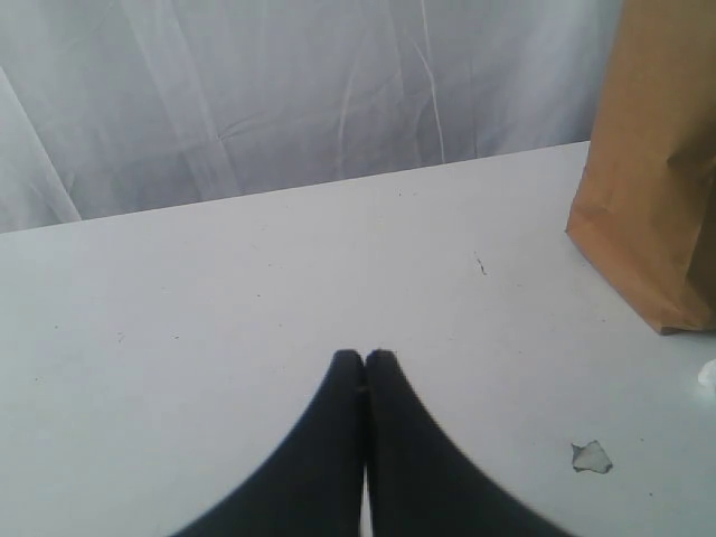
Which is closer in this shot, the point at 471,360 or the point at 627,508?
the point at 627,508

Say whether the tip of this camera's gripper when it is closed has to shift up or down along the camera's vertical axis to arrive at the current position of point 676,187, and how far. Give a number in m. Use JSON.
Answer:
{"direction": "up", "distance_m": 0.065}

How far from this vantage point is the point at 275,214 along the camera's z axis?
650 millimetres

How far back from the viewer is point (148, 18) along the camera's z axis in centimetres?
66.6

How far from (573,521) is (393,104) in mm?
560

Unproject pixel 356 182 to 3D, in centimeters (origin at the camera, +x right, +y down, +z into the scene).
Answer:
(0.0, -7.7, 69.9)

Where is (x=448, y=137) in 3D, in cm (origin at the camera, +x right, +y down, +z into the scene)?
(12.5, -14.5, 74.8)

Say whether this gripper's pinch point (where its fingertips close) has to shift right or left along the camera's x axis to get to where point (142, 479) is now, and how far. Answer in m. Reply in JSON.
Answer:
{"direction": "left", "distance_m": 0.126}

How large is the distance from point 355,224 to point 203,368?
0.240 metres

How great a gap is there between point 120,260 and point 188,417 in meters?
0.300

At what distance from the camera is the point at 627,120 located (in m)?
0.356

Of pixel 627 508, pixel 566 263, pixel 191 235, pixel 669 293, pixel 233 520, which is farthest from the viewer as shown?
pixel 191 235

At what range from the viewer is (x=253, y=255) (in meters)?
0.562

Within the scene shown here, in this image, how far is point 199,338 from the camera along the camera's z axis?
17.56 inches

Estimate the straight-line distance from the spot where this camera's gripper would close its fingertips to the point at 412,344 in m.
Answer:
0.282

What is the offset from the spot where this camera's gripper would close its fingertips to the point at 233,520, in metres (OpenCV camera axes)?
(-0.015, -0.001, -0.058)

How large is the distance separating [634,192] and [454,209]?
0.231 meters

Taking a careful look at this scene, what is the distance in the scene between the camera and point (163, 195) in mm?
794

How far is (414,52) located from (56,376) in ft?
1.712

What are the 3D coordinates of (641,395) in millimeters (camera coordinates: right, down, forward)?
(165, 88, 322)

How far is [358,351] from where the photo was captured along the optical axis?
0.394 meters

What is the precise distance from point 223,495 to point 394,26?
55.3cm

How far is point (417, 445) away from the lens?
7.9cm

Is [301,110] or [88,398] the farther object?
[301,110]

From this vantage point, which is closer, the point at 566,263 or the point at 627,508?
the point at 627,508

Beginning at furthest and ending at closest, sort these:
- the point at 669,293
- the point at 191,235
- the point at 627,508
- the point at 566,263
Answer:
the point at 191,235 > the point at 566,263 > the point at 669,293 > the point at 627,508

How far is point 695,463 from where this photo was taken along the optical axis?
277 millimetres
